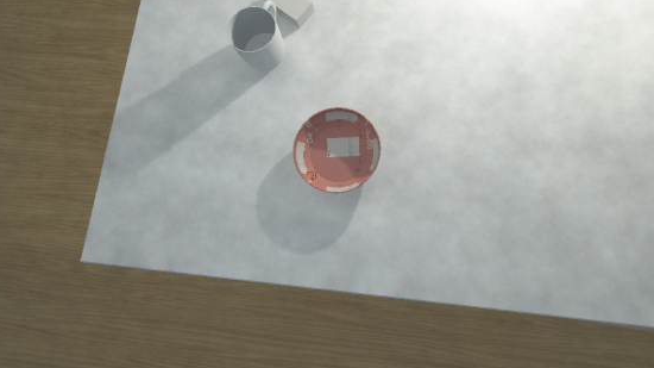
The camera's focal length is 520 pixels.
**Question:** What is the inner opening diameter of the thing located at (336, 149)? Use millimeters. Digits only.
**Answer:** 132

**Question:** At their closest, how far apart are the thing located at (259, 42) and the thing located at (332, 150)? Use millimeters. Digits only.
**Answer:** 117

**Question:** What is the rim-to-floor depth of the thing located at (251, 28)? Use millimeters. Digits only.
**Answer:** 79

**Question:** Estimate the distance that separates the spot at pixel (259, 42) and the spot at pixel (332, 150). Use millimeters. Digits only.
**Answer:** 230

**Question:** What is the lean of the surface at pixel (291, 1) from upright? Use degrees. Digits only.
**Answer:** 90

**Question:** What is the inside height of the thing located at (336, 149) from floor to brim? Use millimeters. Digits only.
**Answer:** 30

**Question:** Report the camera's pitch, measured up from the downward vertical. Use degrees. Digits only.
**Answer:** 14

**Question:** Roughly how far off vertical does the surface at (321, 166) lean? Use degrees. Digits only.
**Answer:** 89

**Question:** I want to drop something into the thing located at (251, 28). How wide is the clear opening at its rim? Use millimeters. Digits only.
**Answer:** 75

